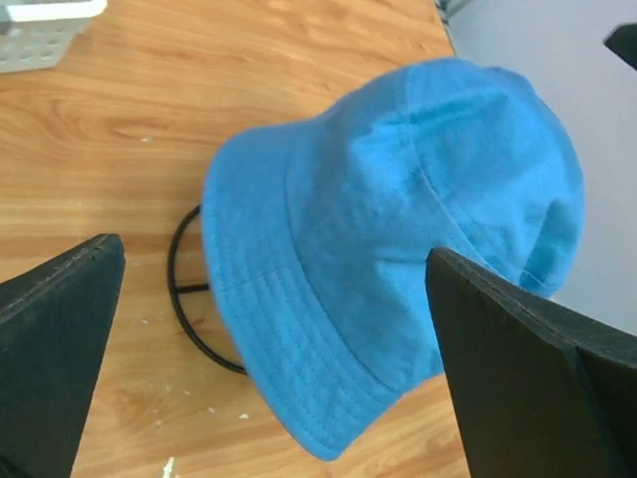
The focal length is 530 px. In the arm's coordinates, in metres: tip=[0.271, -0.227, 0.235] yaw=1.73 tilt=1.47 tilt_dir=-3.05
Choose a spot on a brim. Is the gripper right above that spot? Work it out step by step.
Brim: at (327, 399)
Going straight down, the gripper lands at: (59, 391)
Gap right in the image ≈ 0.098 m
Gap up in the image ≈ -0.012 m
Image right, in the arm's axes = (cos(yaw), sin(yaw)) = (cos(1.73), sin(1.73)) = (-0.159, 0.987)
Image up, in the arm's axes = (-sin(yaw), cos(yaw)) = (-0.987, -0.159)
Move = gap right × image right + gap up × image up = 0.098 × (-0.159, 0.987) + (-0.012) × (-0.987, -0.159) = (-0.004, 0.099) m
Goal = tip + move = (0.271, -0.227) + (-0.004, 0.099) = (0.267, -0.128) m
Length of the move = √((-0.004)² + 0.099²) = 0.099 m
Lined up (within 0.02 m)? 0.099 ≥ 0.02, so no
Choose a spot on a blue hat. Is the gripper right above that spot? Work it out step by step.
Blue hat: at (430, 166)
Going straight down, the gripper lands at: (59, 391)
Gap right in the image ≈ 0.091 m
Gap up in the image ≈ 0.075 m
Image right, in the arm's axes = (cos(yaw), sin(yaw)) = (cos(1.73), sin(1.73)) = (-0.159, 0.987)
Image up, in the arm's axes = (-sin(yaw), cos(yaw)) = (-0.987, -0.159)
Move = gap right × image right + gap up × image up = 0.091 × (-0.159, 0.987) + 0.075 × (-0.987, -0.159) = (-0.088, 0.078) m
Goal = tip + move = (0.271, -0.227) + (-0.088, 0.078) = (0.183, -0.149) m
Length of the move = √((-0.088)² + 0.078²) = 0.118 m
Lined up (within 0.02 m)? 0.118 ≥ 0.02, so no
